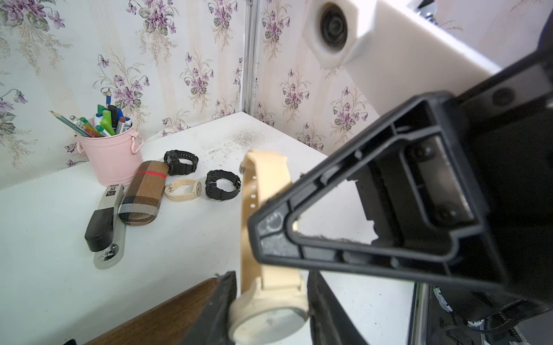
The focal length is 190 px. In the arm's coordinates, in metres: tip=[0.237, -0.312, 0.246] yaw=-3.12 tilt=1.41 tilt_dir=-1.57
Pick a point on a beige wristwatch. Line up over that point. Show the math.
Beige wristwatch: at (268, 313)
Going straight down, the gripper lands at: (273, 279)
Error right in the picture ≈ -0.004 m
Error up in the picture ≈ -0.020 m
Picture right, in the arm's axes = (cos(yaw), sin(yaw)) = (cos(-3.12), sin(-3.12)) = (-1.000, -0.022)
Picture up, in the arm's axes = (-sin(yaw), cos(yaw)) = (0.022, -1.000)
Move = error right · picture right + error up · picture up = -0.004 · (-1.000, -0.022) + (-0.020) · (0.022, -1.000) = (0.004, 0.020) m
Goal = tip + move = (0.237, -0.312) + (0.004, 0.020) = (0.241, -0.292) m
Distance to move = √(0.004² + 0.020²) = 0.02040 m
Lined up before the move (within 0.02 m)? 0.02040 ≥ 0.02, so no
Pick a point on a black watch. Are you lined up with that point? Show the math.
Black watch: at (216, 193)
Going straight down, the gripper lands at: (273, 279)
Error right in the picture ≈ -0.097 m
Error up in the picture ≈ 0.262 m
Picture right, in the arm's axes = (cos(yaw), sin(yaw)) = (cos(-3.12), sin(-3.12)) = (-1.000, -0.022)
Picture up, in the arm's axes = (-sin(yaw), cos(yaw)) = (0.022, -1.000)
Move = error right · picture right + error up · picture up = -0.097 · (-1.000, -0.022) + 0.262 · (0.022, -1.000) = (0.103, -0.260) m
Goal = tip + move = (0.237, -0.312) + (0.103, -0.260) = (0.340, -0.572) m
Distance to move = √(0.103² + (-0.260)²) = 0.280 m
Lined up (within 0.02 m)? 0.280 ≥ 0.02, so no
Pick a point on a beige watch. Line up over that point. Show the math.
Beige watch: at (191, 195)
Going straight down, the gripper lands at: (273, 279)
Error right in the picture ≈ -0.149 m
Error up in the picture ≈ 0.257 m
Picture right, in the arm's axes = (cos(yaw), sin(yaw)) = (cos(-3.12), sin(-3.12)) = (-1.000, -0.022)
Picture up, in the arm's axes = (-sin(yaw), cos(yaw)) = (0.022, -1.000)
Move = error right · picture right + error up · picture up = -0.149 · (-1.000, -0.022) + 0.257 · (0.022, -1.000) = (0.155, -0.254) m
Goal = tip + move = (0.237, -0.312) + (0.155, -0.254) = (0.392, -0.566) m
Distance to move = √(0.155² + (-0.254)²) = 0.298 m
Lined up before the move (within 0.02 m)? 0.298 ≥ 0.02, so no
